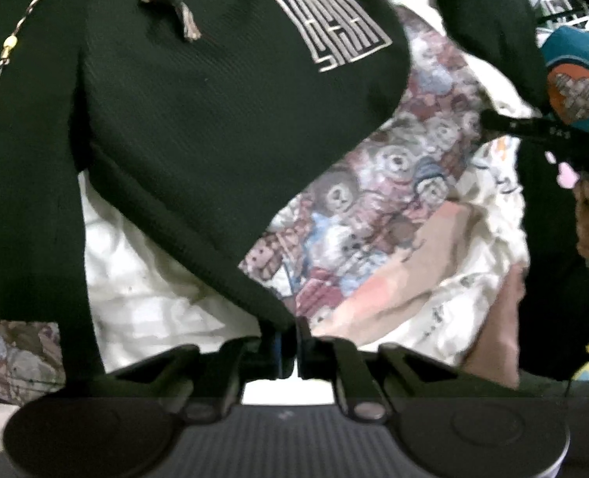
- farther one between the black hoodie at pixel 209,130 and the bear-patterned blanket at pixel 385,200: The bear-patterned blanket.
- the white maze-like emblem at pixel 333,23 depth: 7 inches.
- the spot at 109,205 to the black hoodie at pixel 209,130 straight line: 3 inches.
